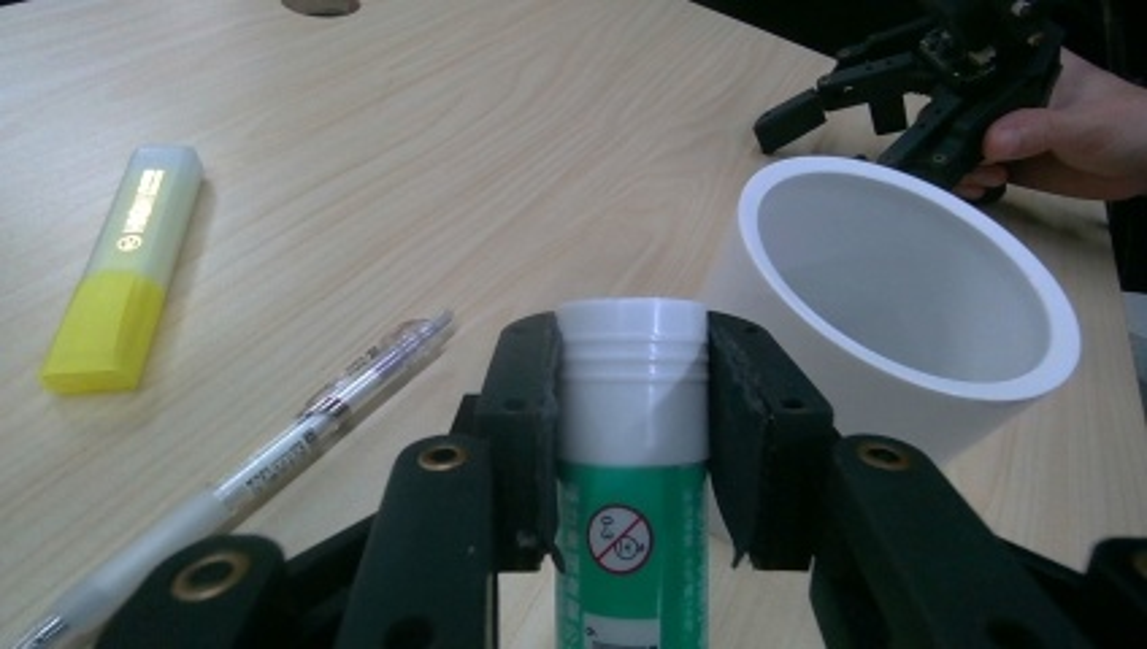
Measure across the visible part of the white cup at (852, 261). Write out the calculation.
True size ~ 8.2 cm
Endpoints: (758, 173), (1012, 412)
Size in pixels = sqrt((1012 - 758)**2 + (412 - 173)**2) = 349 px
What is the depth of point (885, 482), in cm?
6.5
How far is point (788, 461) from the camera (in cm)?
7.3
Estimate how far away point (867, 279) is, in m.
0.19
